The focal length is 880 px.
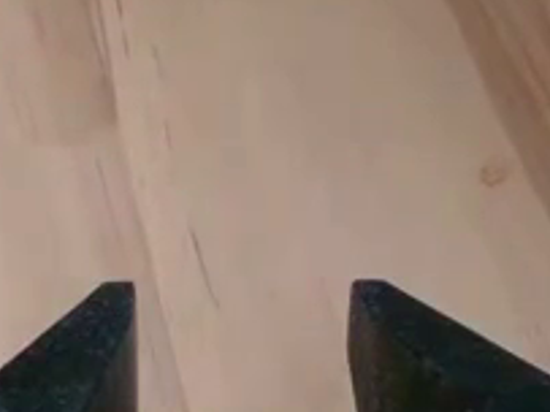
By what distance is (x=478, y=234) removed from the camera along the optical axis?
0.250 metres

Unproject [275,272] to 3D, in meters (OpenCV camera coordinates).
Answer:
(-0.001, 0.018, 0.249)

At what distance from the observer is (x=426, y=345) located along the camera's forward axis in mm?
88

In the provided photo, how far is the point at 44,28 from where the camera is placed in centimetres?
28.5

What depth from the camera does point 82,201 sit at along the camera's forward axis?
0.854ft

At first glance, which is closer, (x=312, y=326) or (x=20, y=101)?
(x=312, y=326)

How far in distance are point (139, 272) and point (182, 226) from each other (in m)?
0.018

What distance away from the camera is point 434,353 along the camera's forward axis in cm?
8.6

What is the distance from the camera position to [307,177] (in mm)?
259

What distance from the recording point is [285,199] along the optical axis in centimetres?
25.7

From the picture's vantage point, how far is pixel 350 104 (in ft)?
0.878

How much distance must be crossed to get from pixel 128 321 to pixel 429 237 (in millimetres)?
166

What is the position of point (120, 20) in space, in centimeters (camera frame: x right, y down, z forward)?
(-5.2, -6.2, 28.5)

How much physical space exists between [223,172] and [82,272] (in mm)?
51

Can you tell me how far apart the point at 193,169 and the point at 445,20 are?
91 millimetres

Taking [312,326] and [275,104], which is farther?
[275,104]

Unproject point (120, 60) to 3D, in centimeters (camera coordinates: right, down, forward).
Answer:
(-5.0, -4.7, 27.9)

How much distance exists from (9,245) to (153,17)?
0.088 meters

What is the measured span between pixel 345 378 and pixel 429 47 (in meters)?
0.104

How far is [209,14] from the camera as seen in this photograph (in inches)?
11.17

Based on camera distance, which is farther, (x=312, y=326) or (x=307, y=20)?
(x=307, y=20)
